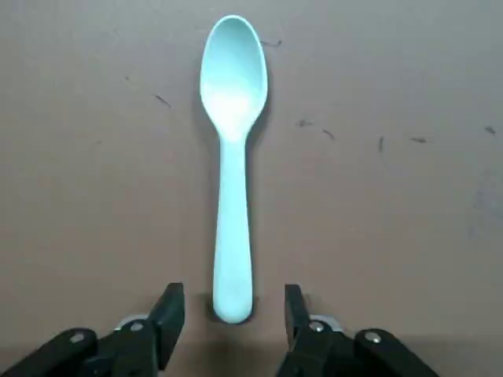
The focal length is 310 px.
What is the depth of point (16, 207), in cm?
16.8
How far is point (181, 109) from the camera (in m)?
0.157
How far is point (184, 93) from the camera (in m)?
0.156
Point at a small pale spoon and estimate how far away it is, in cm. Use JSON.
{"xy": [232, 164], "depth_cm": 15.4}
